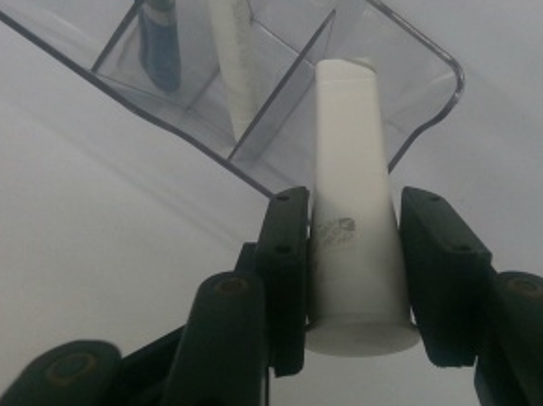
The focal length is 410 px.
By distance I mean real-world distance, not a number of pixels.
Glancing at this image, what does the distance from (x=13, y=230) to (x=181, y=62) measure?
0.121 metres

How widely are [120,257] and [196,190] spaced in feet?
0.175

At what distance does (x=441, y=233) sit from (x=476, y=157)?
0.156 metres

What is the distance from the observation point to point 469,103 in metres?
0.203

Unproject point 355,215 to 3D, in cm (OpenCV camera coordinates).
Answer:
(1.9, 0.3, 9.0)

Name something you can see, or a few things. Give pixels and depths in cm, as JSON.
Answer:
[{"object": "white tube", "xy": [355, 243], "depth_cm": 8.6}]

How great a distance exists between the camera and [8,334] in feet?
0.742

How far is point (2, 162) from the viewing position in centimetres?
21.7

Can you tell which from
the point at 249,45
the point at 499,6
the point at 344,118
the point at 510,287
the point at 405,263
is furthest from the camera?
the point at 499,6

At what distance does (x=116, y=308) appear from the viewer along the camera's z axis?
8.75 inches

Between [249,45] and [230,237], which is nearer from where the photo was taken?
[249,45]

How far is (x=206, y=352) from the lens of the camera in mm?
56

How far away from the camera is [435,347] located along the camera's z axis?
0.073 metres

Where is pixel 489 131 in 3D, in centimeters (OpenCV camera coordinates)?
(11.6, -3.8, 20.4)

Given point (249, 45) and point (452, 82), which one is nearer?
point (249, 45)

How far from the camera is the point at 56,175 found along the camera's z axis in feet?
0.710

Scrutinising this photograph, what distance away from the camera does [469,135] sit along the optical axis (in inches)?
8.04

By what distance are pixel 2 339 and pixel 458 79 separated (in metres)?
0.274
